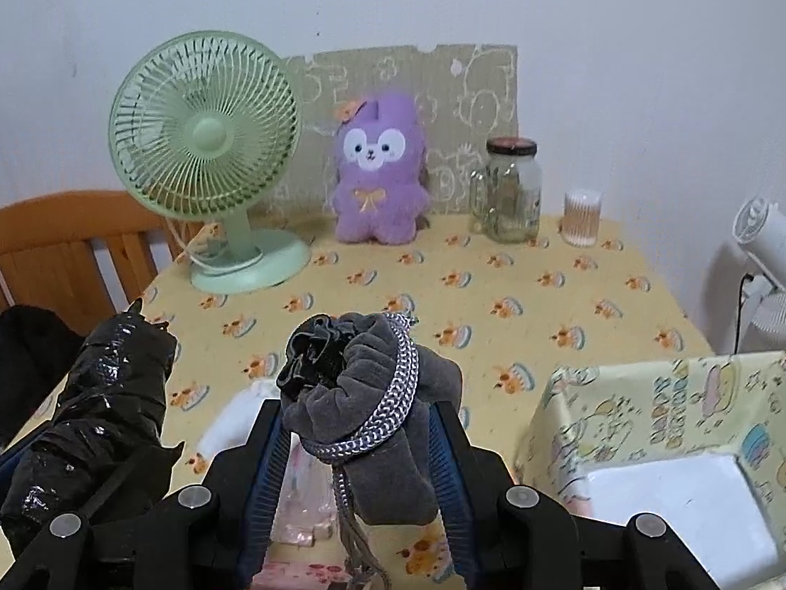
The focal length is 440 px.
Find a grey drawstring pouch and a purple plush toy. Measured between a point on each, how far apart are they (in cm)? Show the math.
Grey drawstring pouch: at (374, 417), depth ≈ 9.8 cm
Purple plush toy: at (378, 183), depth ≈ 58.9 cm
Gap in the image plane ≈ 19.3 cm
Depth gap = 58.9 - 9.8 = 49.1 cm
Straight-line distance = √(gap in the image plane² + depth gap²) = √(19.3² + 49.1²) = 52.8 cm
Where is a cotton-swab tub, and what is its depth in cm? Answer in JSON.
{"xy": [585, 218], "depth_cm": 54.9}
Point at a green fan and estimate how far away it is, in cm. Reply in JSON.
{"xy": [211, 154], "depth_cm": 41.8}
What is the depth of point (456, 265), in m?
0.550
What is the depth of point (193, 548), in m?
0.066
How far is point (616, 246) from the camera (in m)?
0.558
